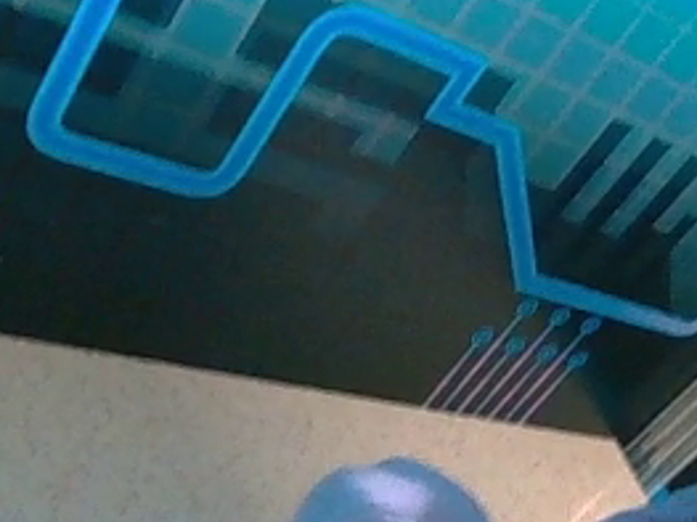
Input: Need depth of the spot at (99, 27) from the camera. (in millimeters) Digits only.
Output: 539
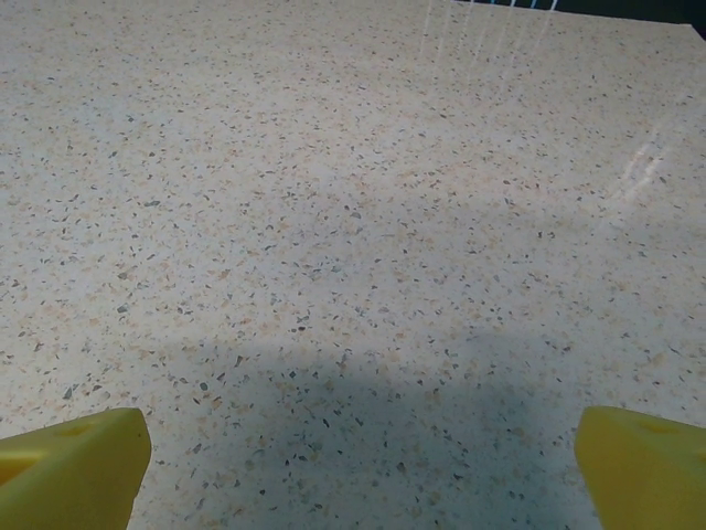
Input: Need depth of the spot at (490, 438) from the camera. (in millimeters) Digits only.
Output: 156
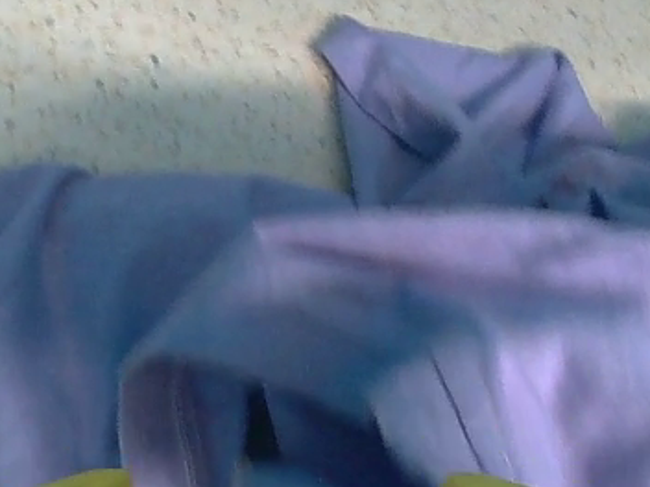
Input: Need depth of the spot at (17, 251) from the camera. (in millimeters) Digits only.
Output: 225
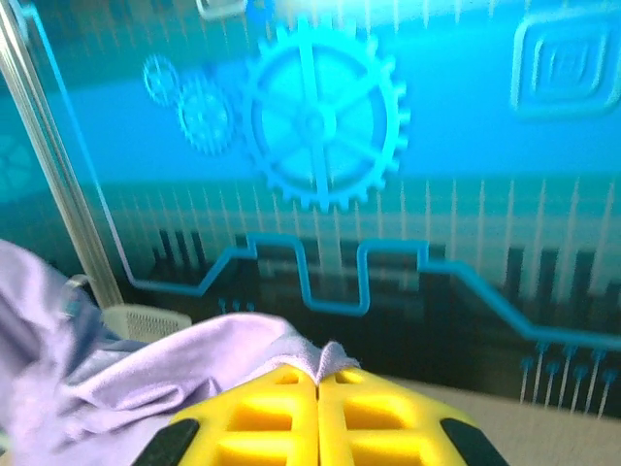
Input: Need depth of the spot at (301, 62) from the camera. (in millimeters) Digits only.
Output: 557
